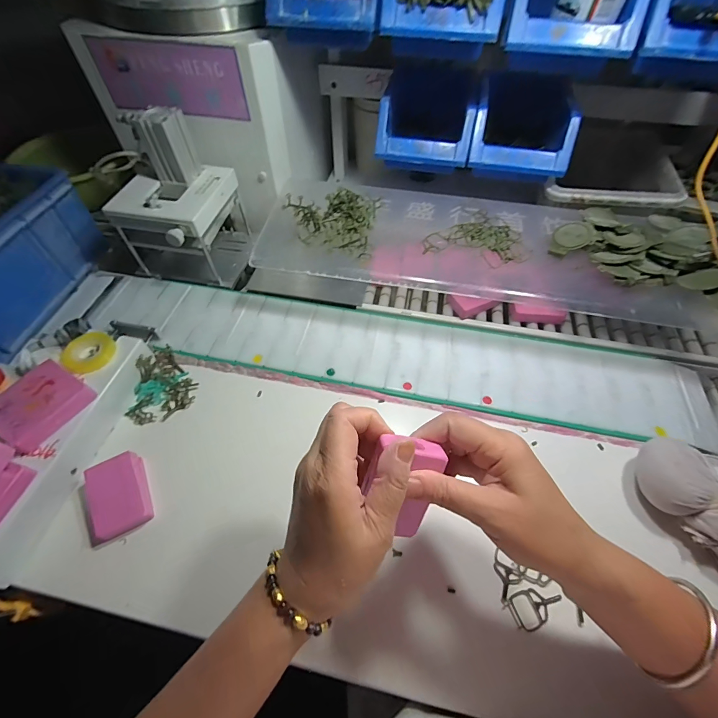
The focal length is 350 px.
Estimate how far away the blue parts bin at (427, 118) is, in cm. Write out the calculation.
Edge pixels: (427, 64), (427, 171)
Physical span ≈ 15.6 cm
Span in the image = 171 − 64 = 107 px
Depth = focal length × physical span / span in the image = 350 × 15.6 / 107 = 51.0 cm
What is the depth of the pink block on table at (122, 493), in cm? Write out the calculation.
Edge pixels: (109, 459), (124, 535)
Physical span ≈ 7.7 cm
Span in the image = √((124 − 109)² + (535 − 459)²) = 77 px
Depth = focal length × physical span / span in the image = 350 × 7.7 / 77 = 35.0 cm
